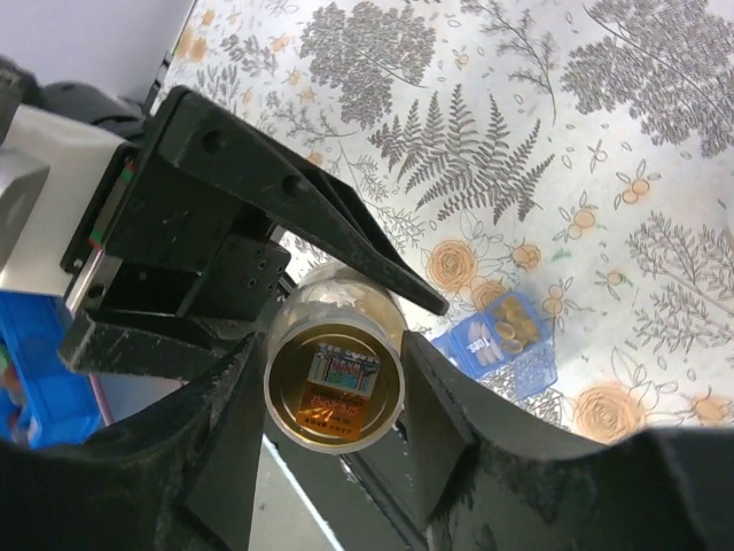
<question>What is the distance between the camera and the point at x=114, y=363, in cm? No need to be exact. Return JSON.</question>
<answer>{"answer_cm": 16}</answer>
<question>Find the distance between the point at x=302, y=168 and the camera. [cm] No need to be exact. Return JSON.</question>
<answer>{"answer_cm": 20}</answer>
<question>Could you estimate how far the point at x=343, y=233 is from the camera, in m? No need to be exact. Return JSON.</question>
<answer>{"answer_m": 0.18}</answer>
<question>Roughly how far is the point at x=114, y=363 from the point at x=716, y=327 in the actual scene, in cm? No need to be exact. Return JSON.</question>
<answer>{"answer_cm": 31}</answer>
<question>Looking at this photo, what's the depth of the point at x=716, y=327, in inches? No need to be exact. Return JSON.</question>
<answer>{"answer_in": 12}</answer>
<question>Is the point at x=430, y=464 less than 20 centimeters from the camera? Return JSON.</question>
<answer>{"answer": true}</answer>
